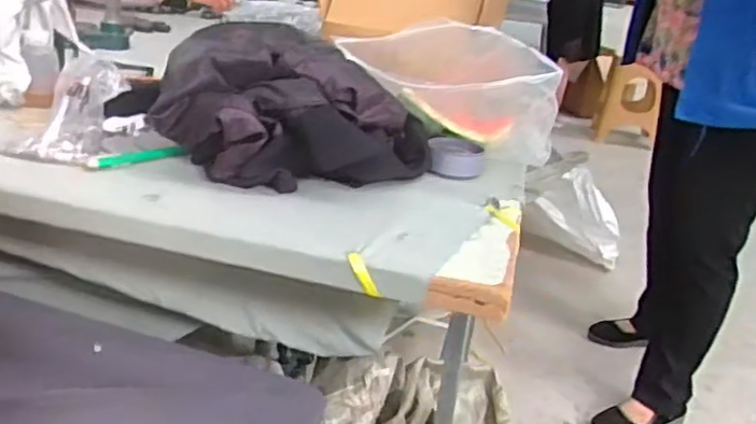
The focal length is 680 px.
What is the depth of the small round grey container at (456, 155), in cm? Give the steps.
Endpoints: (431, 157), (485, 158)
Physical size ≈ 6.3 cm
Size in the image = √((485 - 431)² + (158 - 157)²) = 54 px
Distance = focal length · physical size / size in the image = 680 · 6.3 / 54 = 79.3 cm
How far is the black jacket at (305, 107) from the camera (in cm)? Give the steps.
Endpoints: (146, 119), (426, 131)
Physical size ≈ 28.7 cm
Size in the image = √((426 - 146)² + (131 - 119)²) = 280 px
Distance = focal length · physical size / size in the image = 680 · 28.7 / 280 = 69.7 cm
